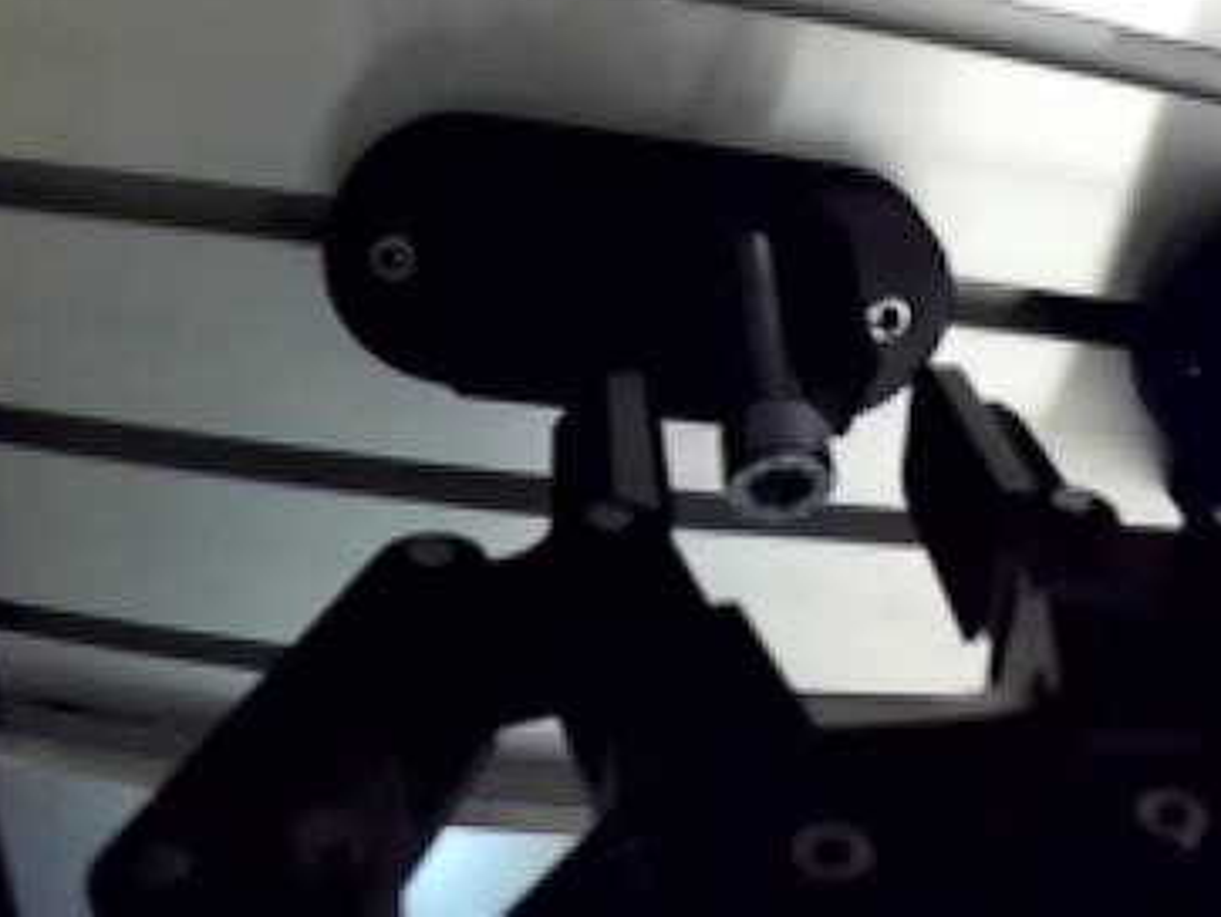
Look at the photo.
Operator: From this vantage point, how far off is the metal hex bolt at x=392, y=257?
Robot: Around 0.204 m.
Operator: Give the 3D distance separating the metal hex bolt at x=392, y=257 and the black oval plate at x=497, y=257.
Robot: Around 0.017 m.
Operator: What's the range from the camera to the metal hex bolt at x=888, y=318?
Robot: Around 0.213 m.
